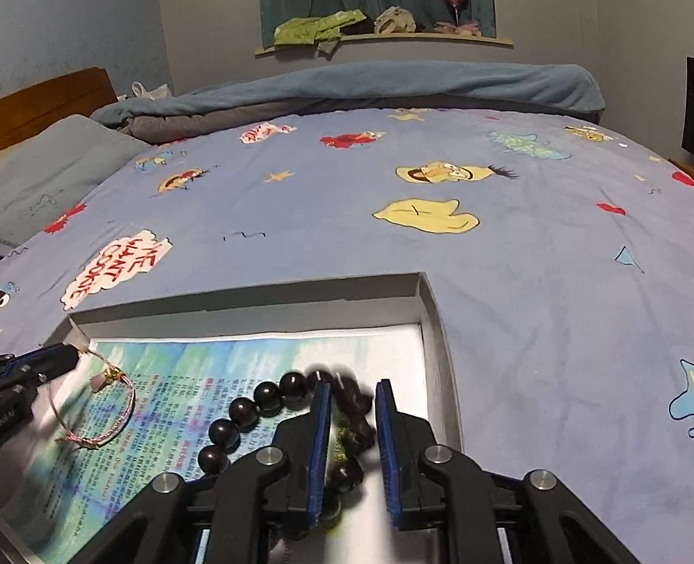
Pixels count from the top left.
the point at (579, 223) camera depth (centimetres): 28
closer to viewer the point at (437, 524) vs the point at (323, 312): point at (437, 524)
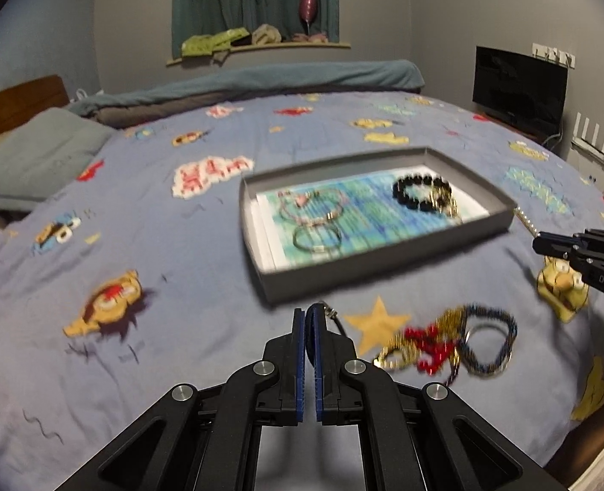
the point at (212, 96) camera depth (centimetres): 98
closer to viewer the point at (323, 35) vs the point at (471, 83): point at (471, 83)
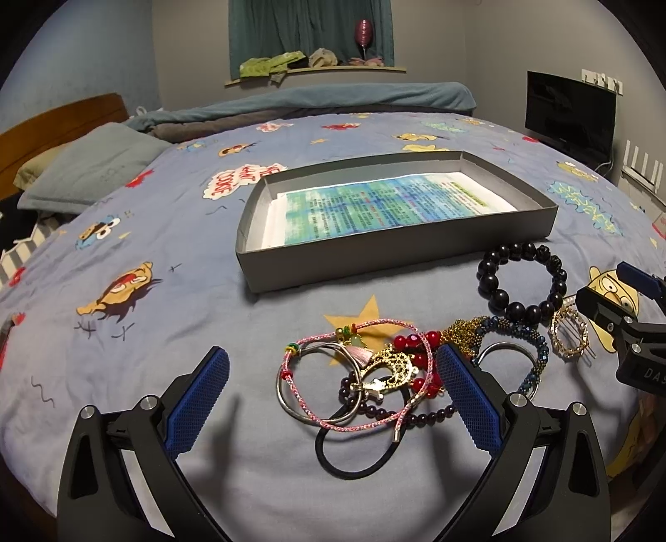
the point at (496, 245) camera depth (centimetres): 19
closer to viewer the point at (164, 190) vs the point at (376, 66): point at (164, 190)
